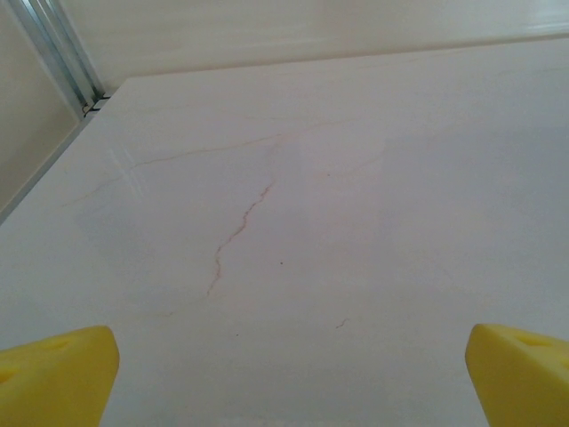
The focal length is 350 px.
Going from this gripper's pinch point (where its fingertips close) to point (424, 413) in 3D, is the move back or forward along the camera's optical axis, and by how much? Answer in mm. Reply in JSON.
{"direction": "forward", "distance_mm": 53}

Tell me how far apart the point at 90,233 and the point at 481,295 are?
0.255m

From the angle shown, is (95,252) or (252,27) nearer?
(95,252)

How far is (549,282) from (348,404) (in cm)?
12.4

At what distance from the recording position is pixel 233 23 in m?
0.421

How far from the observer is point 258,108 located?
1.155 ft

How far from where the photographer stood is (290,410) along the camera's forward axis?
0.505 ft

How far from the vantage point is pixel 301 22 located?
1.362 ft

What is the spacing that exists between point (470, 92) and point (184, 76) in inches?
12.74

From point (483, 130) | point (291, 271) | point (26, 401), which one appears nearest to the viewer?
point (26, 401)

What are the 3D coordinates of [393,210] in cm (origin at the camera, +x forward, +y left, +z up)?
(23.1, -7.2, 0.2)

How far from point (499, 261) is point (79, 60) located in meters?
0.514

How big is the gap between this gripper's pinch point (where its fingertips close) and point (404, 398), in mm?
90

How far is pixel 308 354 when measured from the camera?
0.560ft

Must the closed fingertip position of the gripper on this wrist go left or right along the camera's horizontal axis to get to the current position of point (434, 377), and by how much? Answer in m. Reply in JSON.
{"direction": "right", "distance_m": 0.066}

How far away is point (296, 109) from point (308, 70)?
0.087 metres

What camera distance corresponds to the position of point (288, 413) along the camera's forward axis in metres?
0.153

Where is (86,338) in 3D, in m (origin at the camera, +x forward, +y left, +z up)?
(0.083, 0.048, -0.030)

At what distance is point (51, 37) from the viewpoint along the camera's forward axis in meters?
0.413

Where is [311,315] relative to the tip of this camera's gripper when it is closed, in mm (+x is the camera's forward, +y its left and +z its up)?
(92, -13, -19)

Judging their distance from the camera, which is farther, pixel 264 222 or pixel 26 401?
pixel 264 222

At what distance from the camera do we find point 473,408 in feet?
0.478

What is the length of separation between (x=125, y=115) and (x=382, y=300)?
33.4 cm

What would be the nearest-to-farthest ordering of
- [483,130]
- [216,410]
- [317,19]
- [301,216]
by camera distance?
[216,410]
[301,216]
[483,130]
[317,19]

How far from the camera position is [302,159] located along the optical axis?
0.927ft

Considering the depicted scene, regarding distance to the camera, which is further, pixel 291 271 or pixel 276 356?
pixel 291 271

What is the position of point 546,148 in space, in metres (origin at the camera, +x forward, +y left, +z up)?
(0.256, -0.193, 0.048)
